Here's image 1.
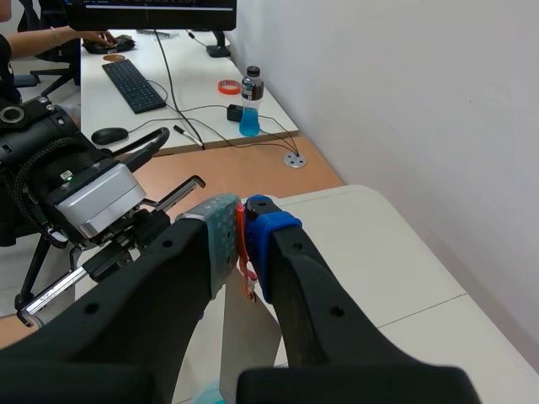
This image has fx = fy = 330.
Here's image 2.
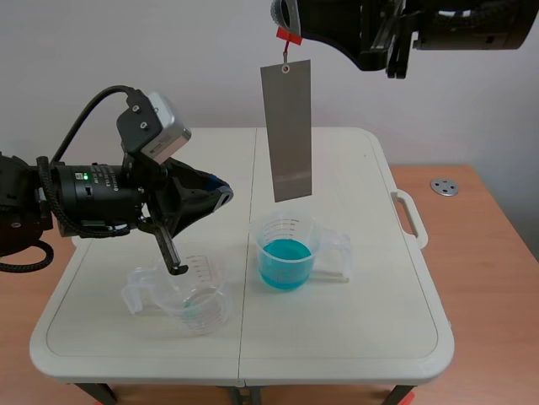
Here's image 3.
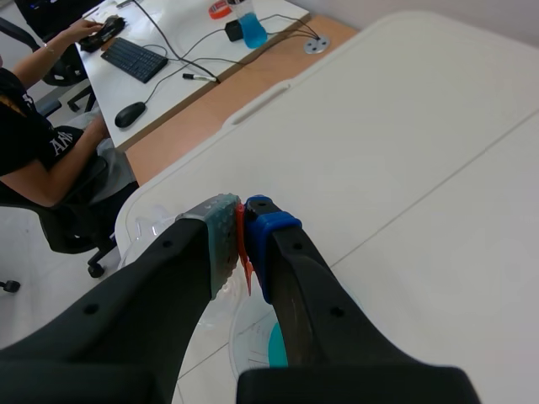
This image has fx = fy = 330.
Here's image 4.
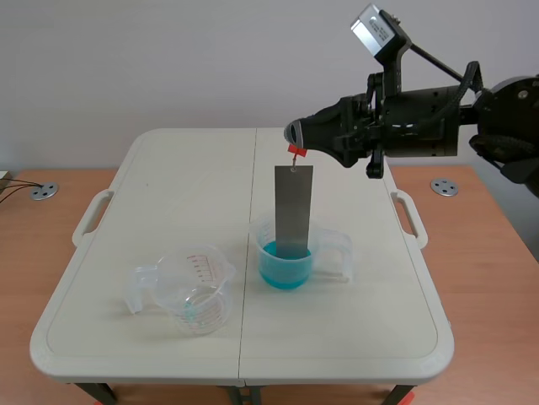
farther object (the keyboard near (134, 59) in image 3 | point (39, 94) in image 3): Point (39, 94) in image 3
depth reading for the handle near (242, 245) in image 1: 0.13 m
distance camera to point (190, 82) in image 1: 1.32 m
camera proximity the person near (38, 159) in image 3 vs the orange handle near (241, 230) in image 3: The orange handle
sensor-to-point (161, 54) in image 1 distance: 1.47 m
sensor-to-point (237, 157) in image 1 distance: 1.03 m
